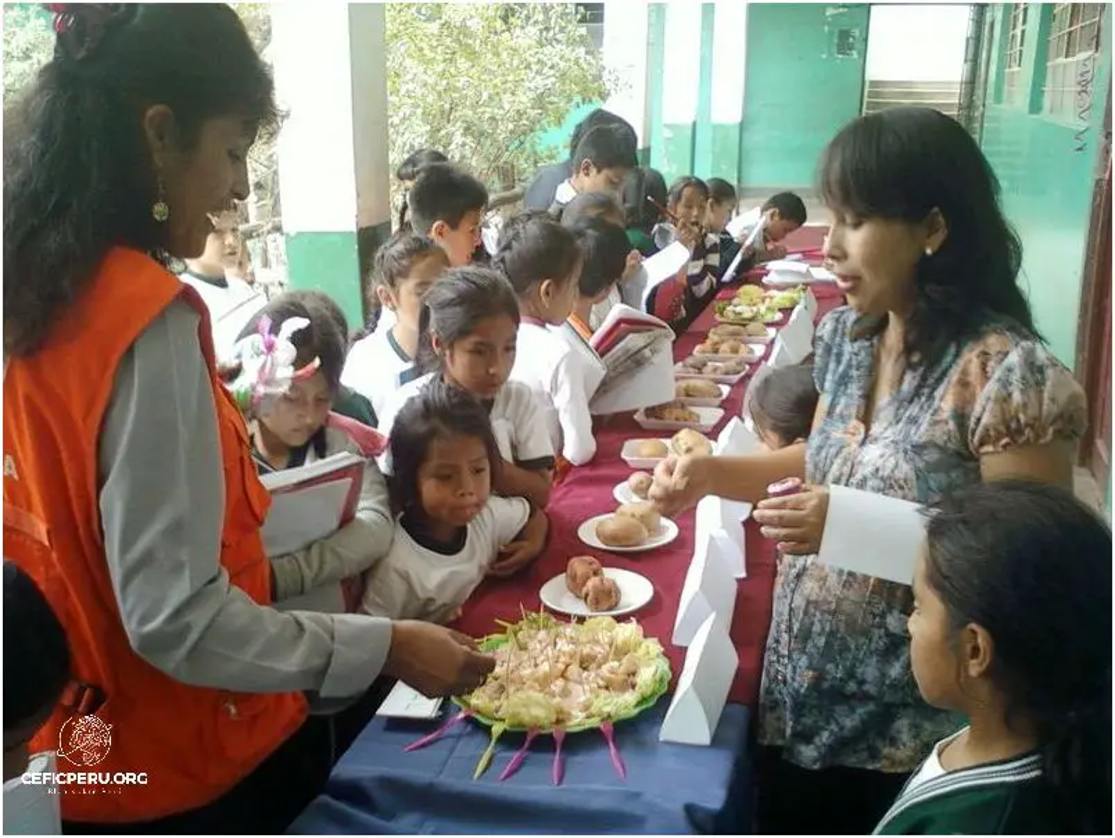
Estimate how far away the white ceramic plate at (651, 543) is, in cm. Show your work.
Opposite edges: (577, 528), (678, 536)
True span: about 18.7 cm
Span in the image = sqrt((678 - 577)^2 + (536 - 528)^2) = 101 px
Focal length: about 950 px
Distance from the camera = focal length * true span / span in the image = 950 * 18.7 / 101 = 175.9 cm
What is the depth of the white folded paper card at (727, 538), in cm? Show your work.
Opposite edges: (740, 502), (736, 578)
True span: about 12.7 cm
Span in the image = sqrt((740 - 736)^2 + (578 - 502)^2) = 76 px
Distance from the camera = focal length * true span / span in the image = 950 * 12.7 / 76 = 158.8 cm
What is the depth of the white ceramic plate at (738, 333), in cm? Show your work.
Opposite edges: (709, 329), (775, 334)
True span: about 24.3 cm
Span in the image = sqrt((775 - 709)^2 + (334 - 329)^2) = 66 px
Distance from the camera = focal length * true span / span in the image = 950 * 24.3 / 66 = 349.8 cm
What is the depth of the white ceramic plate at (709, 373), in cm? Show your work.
Opposite edges: (675, 372), (748, 372)
True span: about 22.6 cm
Span in the image = 748 - 675 = 73 px
Distance from the camera = focal length * true span / span in the image = 950 * 22.6 / 73 = 294.1 cm
